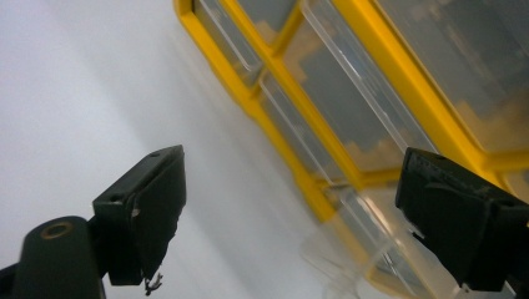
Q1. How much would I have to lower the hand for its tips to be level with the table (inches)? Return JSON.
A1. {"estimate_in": 8.1}

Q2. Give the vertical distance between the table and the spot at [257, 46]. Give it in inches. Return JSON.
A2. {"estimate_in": 4.5}

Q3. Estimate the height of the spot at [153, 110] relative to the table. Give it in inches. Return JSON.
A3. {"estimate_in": 0.0}

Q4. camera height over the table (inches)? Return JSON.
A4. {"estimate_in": 12.3}

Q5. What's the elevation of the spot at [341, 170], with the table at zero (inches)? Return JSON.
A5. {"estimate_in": 4.4}

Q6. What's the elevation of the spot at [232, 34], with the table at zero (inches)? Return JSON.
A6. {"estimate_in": 3.9}

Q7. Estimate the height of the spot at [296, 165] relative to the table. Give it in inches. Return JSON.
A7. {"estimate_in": 0.9}

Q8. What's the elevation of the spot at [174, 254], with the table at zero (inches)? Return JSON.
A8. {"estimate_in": 0.0}

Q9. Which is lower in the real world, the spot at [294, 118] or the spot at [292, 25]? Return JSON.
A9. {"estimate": "spot at [294, 118]"}

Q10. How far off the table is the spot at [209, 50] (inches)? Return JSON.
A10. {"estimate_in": 0.8}

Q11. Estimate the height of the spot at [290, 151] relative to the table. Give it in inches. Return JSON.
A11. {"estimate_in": 0.9}

